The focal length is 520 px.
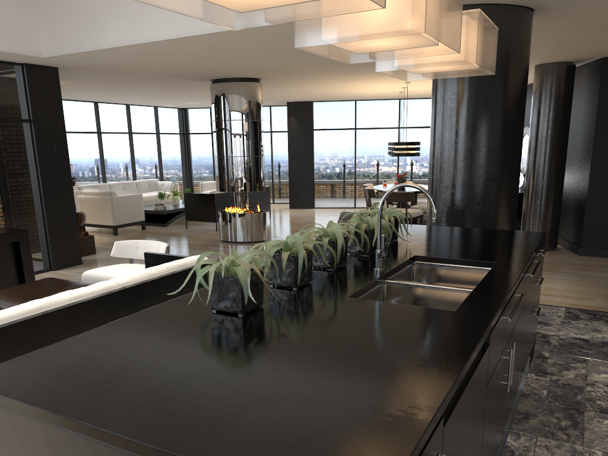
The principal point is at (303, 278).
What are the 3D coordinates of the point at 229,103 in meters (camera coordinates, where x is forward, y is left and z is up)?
(8.63, 1.23, 2.88)

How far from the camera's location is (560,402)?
116 inches

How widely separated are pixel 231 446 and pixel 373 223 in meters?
1.91

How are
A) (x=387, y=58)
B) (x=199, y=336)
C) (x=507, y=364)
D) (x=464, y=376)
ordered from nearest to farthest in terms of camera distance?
(x=464, y=376) → (x=199, y=336) → (x=507, y=364) → (x=387, y=58)

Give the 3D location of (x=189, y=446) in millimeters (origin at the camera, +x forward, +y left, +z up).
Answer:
(1063, 233, -342)

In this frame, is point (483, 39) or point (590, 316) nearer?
point (483, 39)

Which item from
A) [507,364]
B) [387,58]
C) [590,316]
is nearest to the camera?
[507,364]

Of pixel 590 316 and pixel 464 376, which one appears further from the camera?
pixel 590 316

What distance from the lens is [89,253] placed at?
8.43m

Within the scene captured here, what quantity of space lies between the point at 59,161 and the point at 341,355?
6987 millimetres

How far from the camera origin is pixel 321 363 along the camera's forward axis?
1459 millimetres

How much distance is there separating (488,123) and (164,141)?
38.5ft

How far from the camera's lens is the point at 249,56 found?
6491 mm

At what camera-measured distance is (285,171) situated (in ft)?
49.6

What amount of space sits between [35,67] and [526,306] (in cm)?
682

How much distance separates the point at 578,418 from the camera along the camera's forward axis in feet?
9.14

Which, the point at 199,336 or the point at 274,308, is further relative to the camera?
the point at 274,308

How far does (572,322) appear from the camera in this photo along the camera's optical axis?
14.0 ft

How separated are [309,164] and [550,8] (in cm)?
953

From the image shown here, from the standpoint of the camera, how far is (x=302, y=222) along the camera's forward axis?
11.5 m

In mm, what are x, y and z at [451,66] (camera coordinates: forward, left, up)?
(2945, -829, 1191)

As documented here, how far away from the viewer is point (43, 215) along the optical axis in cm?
719

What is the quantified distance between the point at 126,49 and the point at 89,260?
3.39m
